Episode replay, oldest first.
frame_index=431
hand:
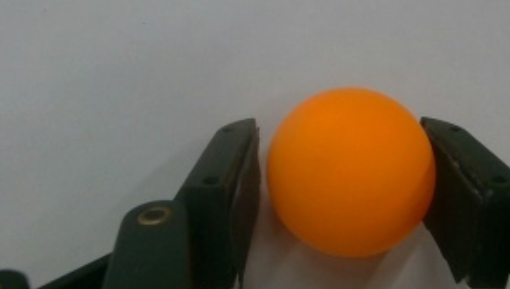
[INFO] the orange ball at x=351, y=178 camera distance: 69 millimetres.
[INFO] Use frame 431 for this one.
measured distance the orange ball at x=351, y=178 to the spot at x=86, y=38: 113 millimetres.
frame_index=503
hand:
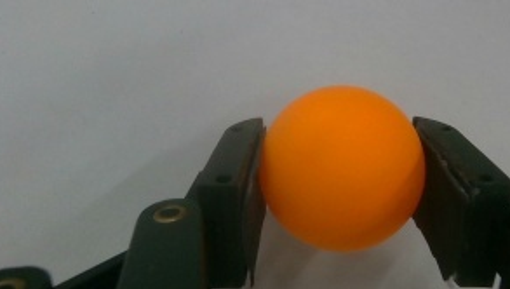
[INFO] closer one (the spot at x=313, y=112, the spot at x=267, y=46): The spot at x=313, y=112.
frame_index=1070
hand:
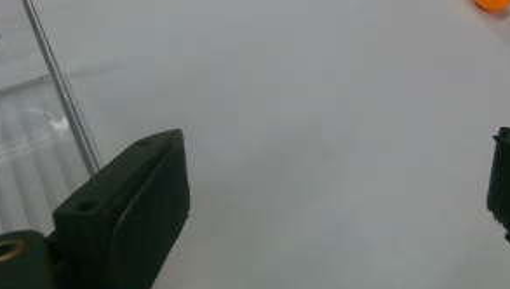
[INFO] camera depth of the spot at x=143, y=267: 77 millimetres.
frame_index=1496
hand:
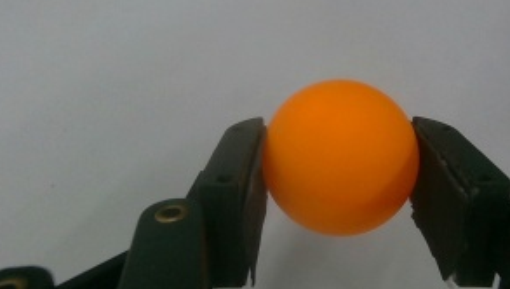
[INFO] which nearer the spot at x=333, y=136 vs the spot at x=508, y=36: The spot at x=333, y=136.
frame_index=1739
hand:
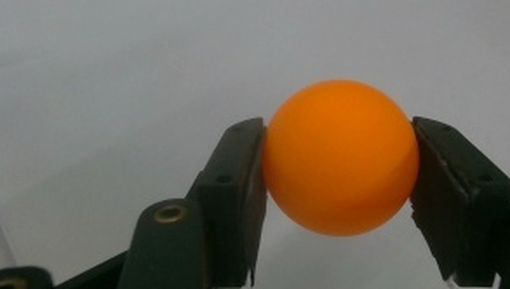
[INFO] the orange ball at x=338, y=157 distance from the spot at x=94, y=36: 193 millimetres.
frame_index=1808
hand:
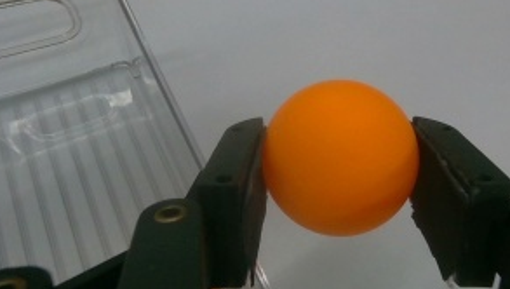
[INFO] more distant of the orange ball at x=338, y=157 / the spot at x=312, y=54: The spot at x=312, y=54.
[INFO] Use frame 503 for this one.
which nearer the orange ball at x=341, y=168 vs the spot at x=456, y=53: The orange ball at x=341, y=168.
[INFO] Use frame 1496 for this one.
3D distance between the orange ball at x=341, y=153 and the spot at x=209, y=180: 26 millimetres.
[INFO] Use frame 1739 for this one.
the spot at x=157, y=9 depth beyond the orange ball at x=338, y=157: 166 millimetres.
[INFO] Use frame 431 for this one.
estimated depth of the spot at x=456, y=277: 73 millimetres.
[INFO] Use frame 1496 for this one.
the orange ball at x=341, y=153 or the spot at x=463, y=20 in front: The orange ball at x=341, y=153.
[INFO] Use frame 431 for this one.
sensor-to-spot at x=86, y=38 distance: 140 millimetres.
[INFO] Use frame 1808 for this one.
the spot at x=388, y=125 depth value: 72 millimetres.
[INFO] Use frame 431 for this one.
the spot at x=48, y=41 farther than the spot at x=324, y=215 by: 68 millimetres.
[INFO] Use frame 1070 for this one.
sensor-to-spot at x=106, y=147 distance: 223 millimetres.
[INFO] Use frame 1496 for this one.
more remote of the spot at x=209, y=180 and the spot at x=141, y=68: The spot at x=141, y=68.
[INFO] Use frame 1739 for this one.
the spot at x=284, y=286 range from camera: 168 millimetres.
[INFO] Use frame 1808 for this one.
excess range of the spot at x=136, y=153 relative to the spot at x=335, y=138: 149 millimetres.
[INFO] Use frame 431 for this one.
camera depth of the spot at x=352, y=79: 131 millimetres.
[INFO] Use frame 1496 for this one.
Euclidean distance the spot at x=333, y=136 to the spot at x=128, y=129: 125 millimetres.
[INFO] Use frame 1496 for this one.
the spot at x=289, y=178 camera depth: 78 millimetres.
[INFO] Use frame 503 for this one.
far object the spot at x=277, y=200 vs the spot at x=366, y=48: The spot at x=366, y=48.
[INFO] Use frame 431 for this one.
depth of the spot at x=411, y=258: 101 millimetres.
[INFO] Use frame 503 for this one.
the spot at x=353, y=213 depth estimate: 75 millimetres.
